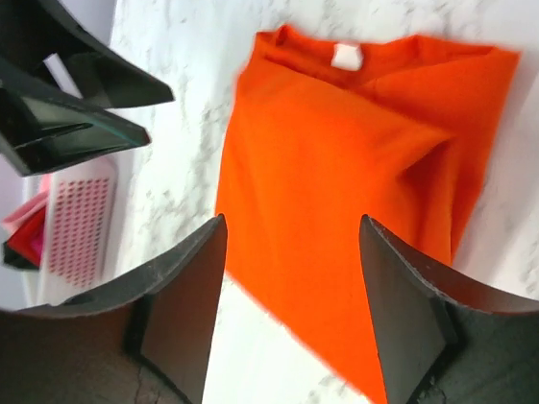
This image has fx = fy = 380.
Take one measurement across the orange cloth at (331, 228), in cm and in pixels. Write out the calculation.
Real size ≈ 22.4 cm
Edges: (300, 339), (385, 45)
Size in pixels = √((385 - 300)² + (339 - 45)²) = 306 px
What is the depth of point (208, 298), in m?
0.118
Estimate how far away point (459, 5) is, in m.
0.223
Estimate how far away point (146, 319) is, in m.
0.070
